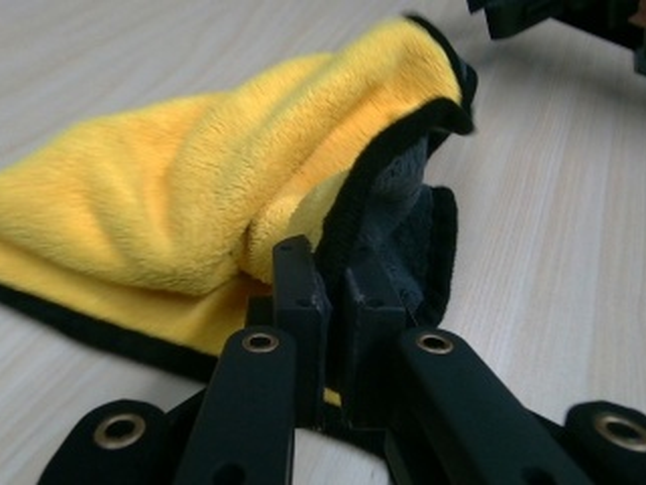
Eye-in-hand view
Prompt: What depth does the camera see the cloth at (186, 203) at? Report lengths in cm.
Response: 15.1 cm.

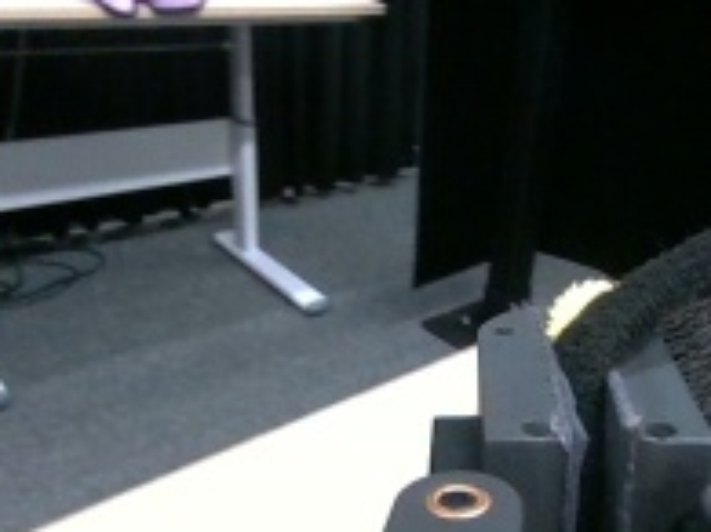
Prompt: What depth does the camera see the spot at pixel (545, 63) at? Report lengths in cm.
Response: 114.8 cm.

